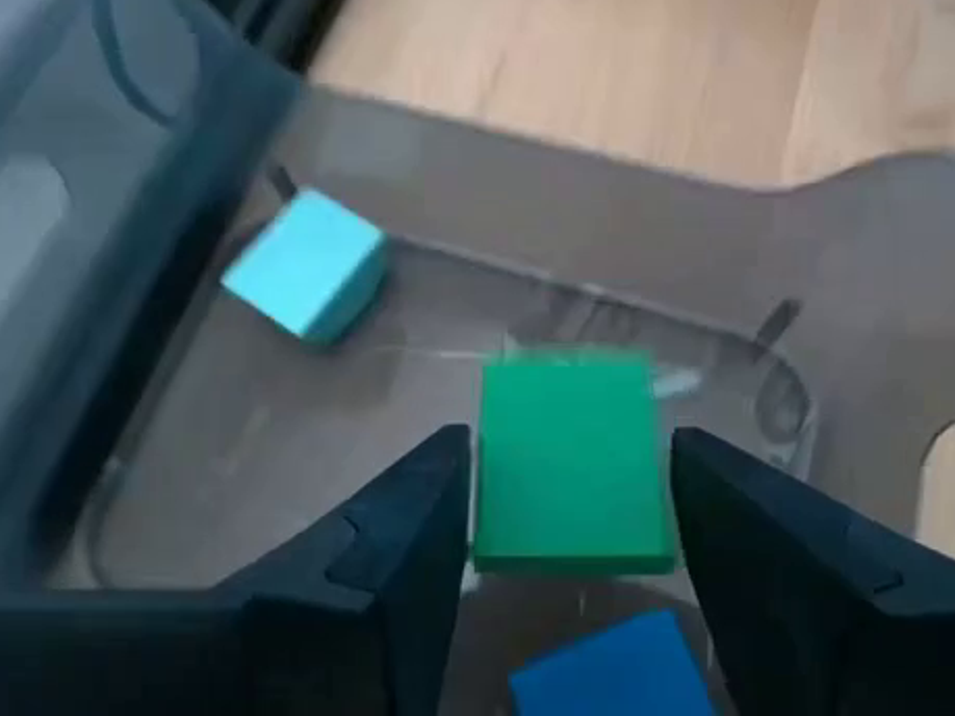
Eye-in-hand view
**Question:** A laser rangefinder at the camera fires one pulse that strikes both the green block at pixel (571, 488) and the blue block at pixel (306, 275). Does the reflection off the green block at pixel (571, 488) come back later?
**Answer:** no

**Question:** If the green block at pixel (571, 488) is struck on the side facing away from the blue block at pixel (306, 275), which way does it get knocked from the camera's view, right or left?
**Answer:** left

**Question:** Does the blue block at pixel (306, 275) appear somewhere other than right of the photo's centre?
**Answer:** yes

